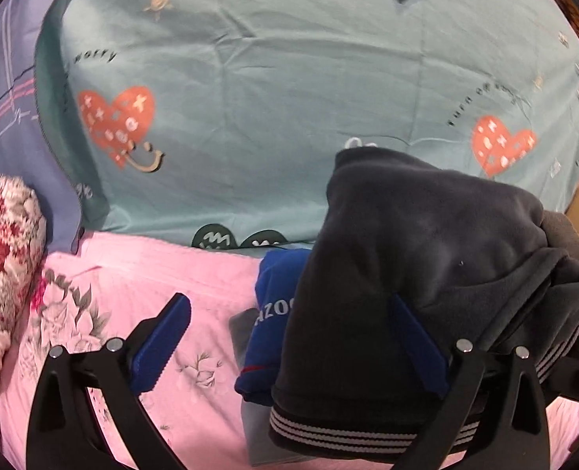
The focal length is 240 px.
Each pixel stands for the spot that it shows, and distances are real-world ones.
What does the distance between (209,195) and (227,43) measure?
8.24 inches

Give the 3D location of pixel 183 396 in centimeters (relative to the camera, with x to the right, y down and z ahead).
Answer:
(-12.0, 18.6, 21.1)

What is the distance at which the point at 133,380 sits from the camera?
5.6 centimetres

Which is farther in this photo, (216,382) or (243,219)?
(243,219)

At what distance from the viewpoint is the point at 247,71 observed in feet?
0.72

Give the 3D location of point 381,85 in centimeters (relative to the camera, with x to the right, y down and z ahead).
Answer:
(11.0, -17.6, 23.1)

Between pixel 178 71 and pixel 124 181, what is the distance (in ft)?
0.68

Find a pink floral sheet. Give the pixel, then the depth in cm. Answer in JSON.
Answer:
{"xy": [138, 290], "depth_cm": 29.3}

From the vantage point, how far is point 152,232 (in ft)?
1.14

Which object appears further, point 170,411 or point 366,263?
point 170,411

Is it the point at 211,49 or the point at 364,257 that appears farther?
the point at 211,49

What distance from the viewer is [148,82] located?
0.691 ft

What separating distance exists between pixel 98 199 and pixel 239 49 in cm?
35.5

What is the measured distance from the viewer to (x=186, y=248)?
0.33 metres

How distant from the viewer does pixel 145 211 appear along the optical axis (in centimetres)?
36.1

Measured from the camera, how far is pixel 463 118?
25.0cm

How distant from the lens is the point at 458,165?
0.28 metres

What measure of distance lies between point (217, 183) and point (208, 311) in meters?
0.17
